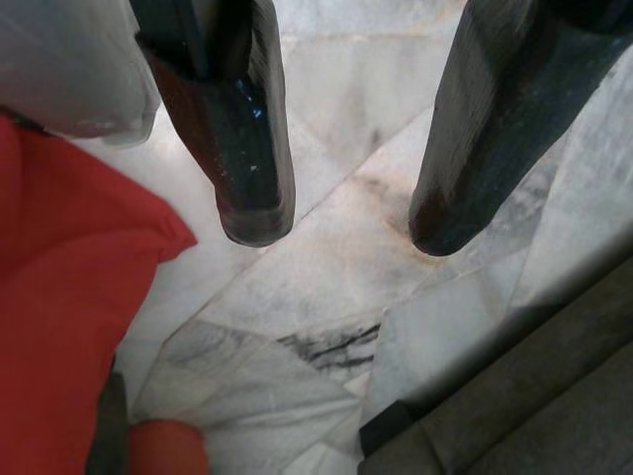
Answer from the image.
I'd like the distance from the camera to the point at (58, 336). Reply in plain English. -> The depth is 33.1 cm.
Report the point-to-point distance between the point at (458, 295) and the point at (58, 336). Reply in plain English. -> Roughly 67.5 cm.
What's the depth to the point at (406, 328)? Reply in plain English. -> That's 78.8 cm.
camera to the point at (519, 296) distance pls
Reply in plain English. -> Depth: 82.1 cm.
